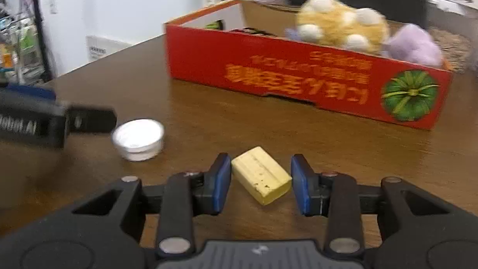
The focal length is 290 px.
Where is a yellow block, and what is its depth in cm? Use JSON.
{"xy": [256, 171], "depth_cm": 14.2}
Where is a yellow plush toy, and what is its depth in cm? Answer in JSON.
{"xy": [326, 21], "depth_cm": 28.7}
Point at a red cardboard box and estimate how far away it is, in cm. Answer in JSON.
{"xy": [334, 79], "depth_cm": 28.5}
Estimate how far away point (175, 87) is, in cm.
34.0
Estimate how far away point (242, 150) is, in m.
0.240
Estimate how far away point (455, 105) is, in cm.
32.9
